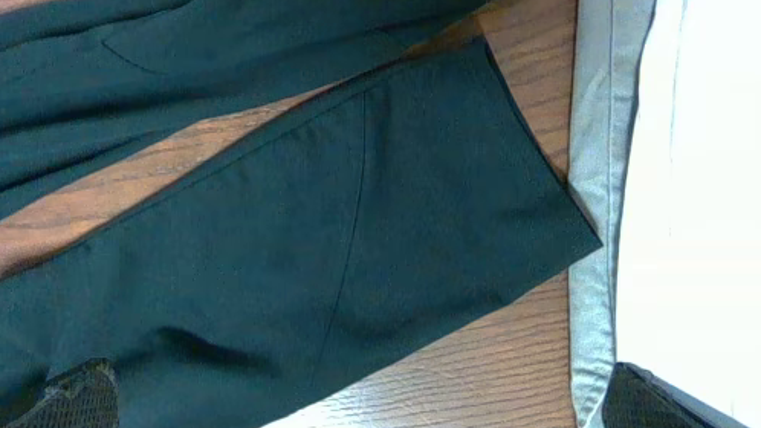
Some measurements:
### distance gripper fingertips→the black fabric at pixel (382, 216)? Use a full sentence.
The distance separating the black fabric at pixel (382, 216) from the fingertips is 0.16 m.

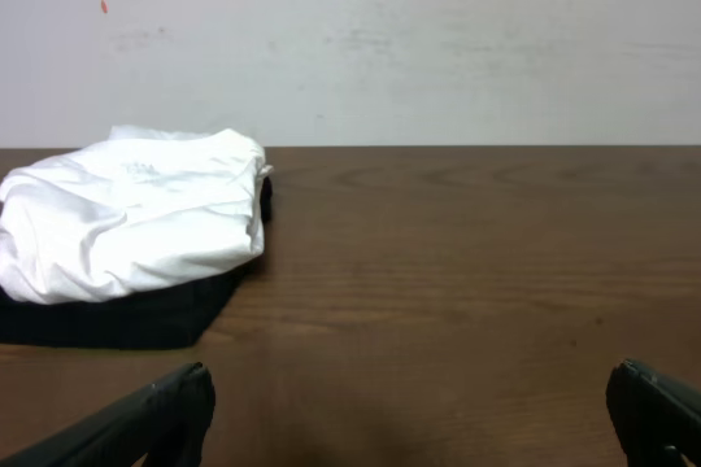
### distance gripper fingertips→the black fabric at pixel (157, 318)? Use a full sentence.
The distance separating the black fabric at pixel (157, 318) from the fingertips is 0.27 m.

